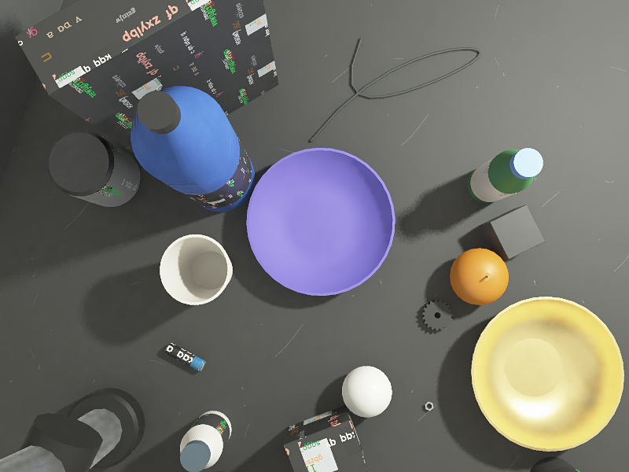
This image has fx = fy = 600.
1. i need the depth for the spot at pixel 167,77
Approx. 0.572 m.
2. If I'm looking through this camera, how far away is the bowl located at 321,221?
Approx. 0.758 m.
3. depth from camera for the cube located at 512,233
Approx. 0.712 m.
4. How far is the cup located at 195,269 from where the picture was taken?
Approx. 0.754 m.
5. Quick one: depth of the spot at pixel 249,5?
Approx. 0.532 m.
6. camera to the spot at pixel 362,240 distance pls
Approx. 0.753 m.
